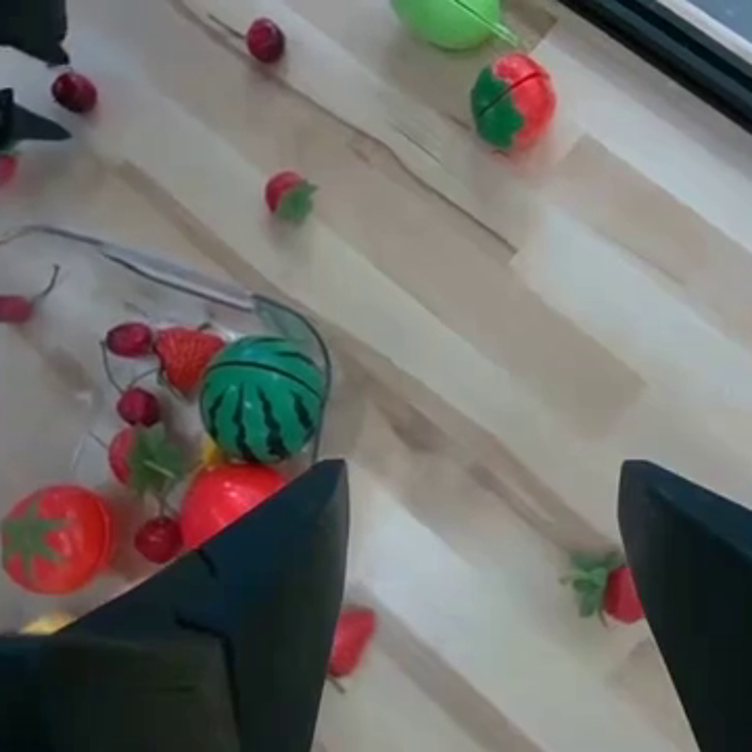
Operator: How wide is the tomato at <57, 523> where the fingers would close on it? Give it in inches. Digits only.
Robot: 1.9
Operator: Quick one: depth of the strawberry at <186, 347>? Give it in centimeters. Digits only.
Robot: 35.6
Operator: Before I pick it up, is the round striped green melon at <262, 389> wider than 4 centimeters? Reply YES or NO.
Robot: YES
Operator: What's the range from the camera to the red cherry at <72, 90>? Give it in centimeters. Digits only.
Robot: 39.7
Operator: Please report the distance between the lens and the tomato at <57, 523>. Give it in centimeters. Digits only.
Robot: 32.7
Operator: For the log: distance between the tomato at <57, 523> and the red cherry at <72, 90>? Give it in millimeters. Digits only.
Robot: 250
